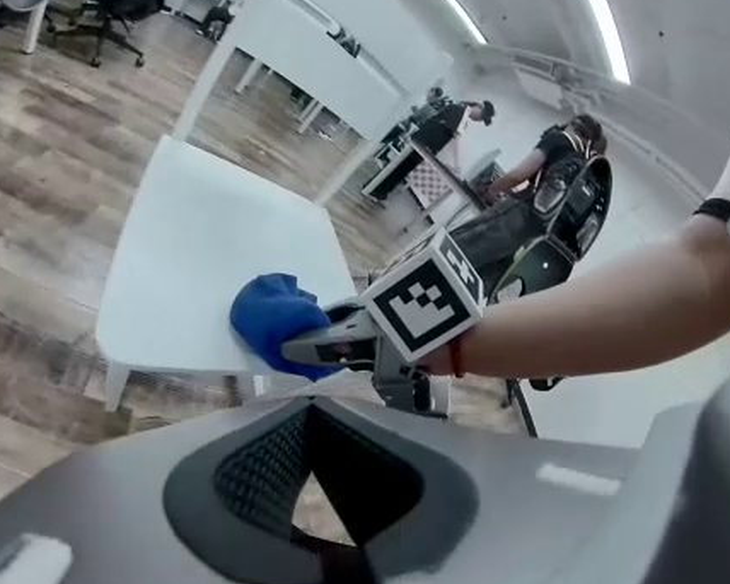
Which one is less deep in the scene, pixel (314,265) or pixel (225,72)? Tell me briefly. That's pixel (314,265).
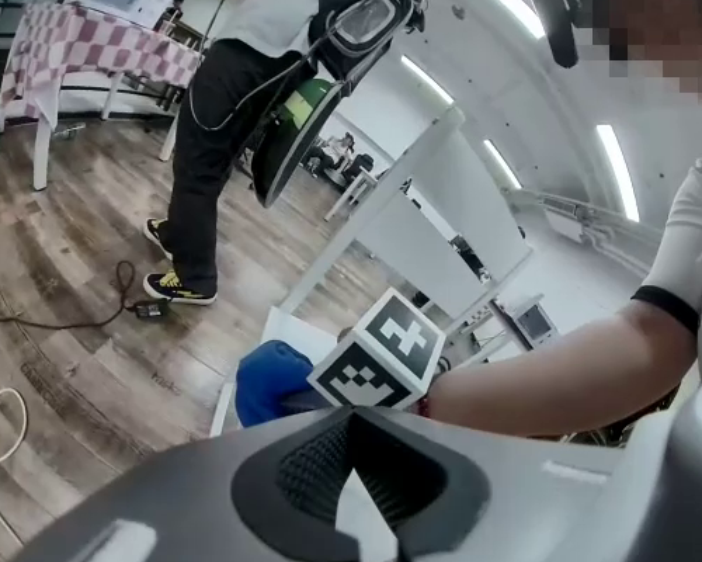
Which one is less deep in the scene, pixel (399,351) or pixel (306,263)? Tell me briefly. That's pixel (399,351).
